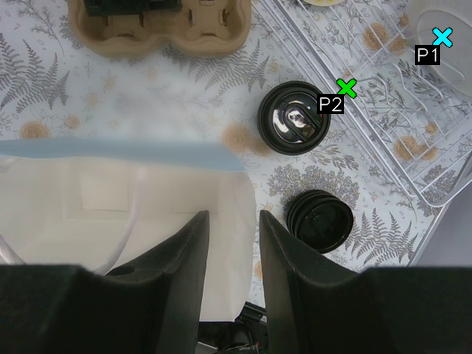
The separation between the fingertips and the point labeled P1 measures 0.38m.
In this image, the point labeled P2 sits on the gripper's right.
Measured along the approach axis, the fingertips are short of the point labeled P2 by 0.32m.
